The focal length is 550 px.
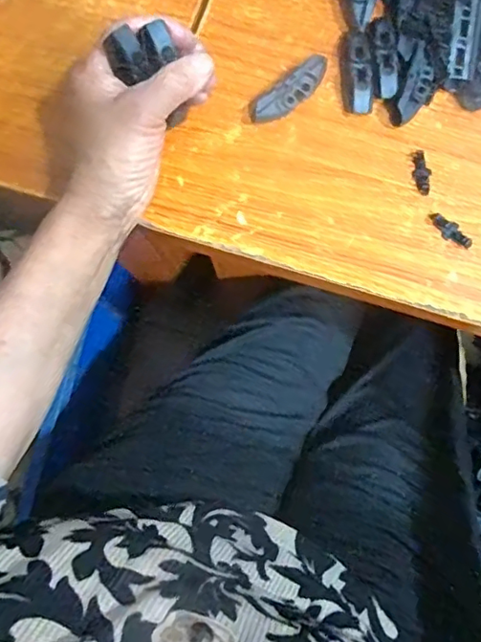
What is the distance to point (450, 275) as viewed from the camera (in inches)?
15.02

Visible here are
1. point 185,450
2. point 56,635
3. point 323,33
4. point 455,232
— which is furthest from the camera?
point 185,450

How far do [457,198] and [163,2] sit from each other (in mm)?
285

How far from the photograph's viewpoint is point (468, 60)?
396 mm

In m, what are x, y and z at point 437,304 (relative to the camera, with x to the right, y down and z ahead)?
(0.139, -0.012, 0.377)

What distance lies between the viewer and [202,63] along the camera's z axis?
0.353 m

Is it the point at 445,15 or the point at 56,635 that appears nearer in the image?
the point at 56,635

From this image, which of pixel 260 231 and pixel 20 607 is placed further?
pixel 260 231

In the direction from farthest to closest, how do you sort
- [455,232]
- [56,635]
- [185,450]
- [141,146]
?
[185,450]
[455,232]
[141,146]
[56,635]

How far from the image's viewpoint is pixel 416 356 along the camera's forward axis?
50.7 centimetres

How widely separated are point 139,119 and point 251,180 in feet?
0.326

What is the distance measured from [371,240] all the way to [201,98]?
158 millimetres

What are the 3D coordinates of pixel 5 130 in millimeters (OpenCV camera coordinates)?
(-179, -147, 428)

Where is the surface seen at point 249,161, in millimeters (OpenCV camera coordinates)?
(7, -120, 402)

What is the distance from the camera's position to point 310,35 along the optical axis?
16.66 inches

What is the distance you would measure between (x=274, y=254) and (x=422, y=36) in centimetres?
20.6

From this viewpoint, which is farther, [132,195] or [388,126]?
[388,126]

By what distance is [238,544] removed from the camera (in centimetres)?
37.5

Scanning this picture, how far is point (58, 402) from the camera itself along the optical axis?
0.685 meters

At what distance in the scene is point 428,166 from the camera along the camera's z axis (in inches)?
15.45

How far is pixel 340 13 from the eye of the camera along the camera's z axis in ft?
1.387

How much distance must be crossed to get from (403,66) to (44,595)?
15.64 inches

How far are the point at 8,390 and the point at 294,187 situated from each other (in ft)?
0.765
